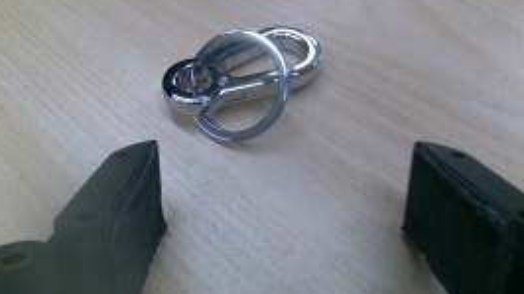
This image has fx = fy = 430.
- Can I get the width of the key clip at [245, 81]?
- About 3.2 centimeters
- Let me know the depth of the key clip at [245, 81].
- About 12.7 centimeters
